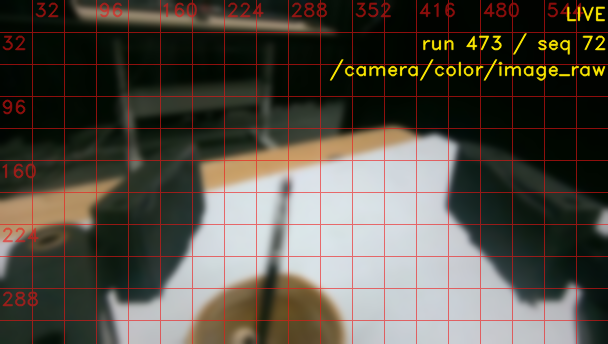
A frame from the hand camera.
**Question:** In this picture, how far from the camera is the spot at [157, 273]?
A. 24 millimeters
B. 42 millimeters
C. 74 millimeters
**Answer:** C

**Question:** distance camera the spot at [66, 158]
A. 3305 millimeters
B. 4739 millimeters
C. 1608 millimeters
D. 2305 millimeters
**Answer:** C

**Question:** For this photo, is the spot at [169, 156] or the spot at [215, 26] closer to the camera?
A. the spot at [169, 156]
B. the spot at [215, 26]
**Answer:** A

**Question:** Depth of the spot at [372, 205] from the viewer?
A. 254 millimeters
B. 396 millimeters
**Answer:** B

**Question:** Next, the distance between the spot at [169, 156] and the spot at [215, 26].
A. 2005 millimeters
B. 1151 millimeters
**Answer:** B

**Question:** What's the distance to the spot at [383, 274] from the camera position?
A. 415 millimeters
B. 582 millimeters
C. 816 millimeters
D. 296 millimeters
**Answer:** D

